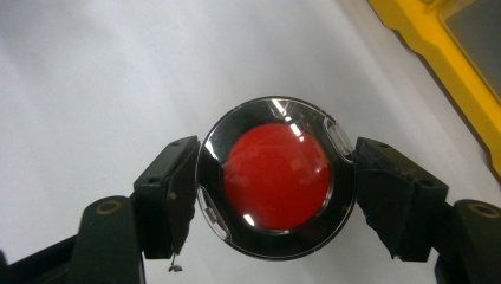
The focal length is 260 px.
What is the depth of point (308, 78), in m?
0.188
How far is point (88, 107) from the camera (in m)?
0.193
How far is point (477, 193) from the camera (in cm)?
17.2
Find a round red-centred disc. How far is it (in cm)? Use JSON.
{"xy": [275, 167], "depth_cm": 8.1}
